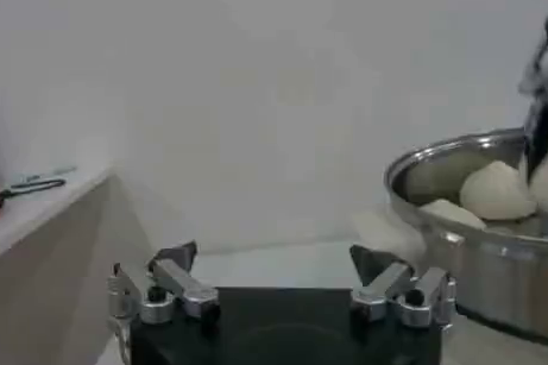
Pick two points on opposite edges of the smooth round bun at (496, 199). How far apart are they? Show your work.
Actual size ≈ 5.9 cm
Opposite edges: (480, 169), (506, 219)
Size in pixels = √((506 - 480)² + (219 - 169)²) = 56 px
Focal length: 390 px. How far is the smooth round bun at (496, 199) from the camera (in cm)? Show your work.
Depth = focal length · actual size / size in pixels = 390 · 5.9 / 56 = 41.1 cm
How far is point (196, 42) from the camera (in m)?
0.707
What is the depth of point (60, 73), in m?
0.757
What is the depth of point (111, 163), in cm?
79.3
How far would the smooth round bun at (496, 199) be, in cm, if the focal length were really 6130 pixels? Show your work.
Depth = focal length · actual size / size in pixels = 6130 · 5.9 / 56 = 645.8 cm
